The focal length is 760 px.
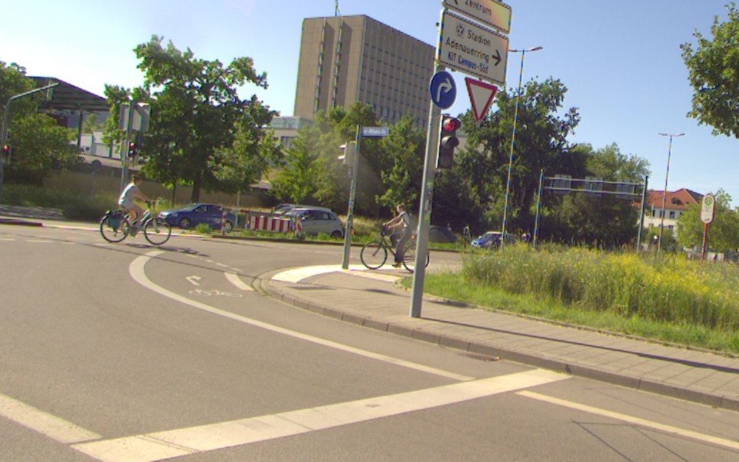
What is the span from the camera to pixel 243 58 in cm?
5778

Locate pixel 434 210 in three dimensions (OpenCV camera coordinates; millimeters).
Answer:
(6971, -2060, 79270)

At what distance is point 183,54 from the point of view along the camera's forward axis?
180ft

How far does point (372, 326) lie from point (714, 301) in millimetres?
6137

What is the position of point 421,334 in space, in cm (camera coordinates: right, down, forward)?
(78, 143, 1096)

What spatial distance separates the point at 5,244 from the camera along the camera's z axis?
17757 millimetres

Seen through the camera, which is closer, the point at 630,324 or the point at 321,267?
the point at 630,324

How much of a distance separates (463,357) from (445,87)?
4.40m

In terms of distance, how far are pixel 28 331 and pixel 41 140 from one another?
4276cm

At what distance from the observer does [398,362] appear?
29.3 feet

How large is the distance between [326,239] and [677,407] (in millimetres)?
28959

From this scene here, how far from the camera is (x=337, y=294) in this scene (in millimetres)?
14663

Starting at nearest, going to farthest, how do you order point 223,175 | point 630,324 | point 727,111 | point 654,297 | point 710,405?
point 710,405 < point 630,324 < point 654,297 < point 727,111 < point 223,175

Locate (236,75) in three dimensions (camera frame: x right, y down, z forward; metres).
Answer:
(-9.48, -11.01, 58.79)

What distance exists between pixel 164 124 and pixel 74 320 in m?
46.5

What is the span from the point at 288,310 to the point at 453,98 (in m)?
4.26

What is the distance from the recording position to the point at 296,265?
19.8 meters

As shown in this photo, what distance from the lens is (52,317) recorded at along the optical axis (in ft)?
31.8

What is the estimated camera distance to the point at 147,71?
55.8 m

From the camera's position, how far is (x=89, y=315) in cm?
1021

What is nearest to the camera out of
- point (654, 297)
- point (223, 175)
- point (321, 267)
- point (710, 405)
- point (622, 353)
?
point (710, 405)

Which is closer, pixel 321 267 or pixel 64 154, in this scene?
pixel 321 267
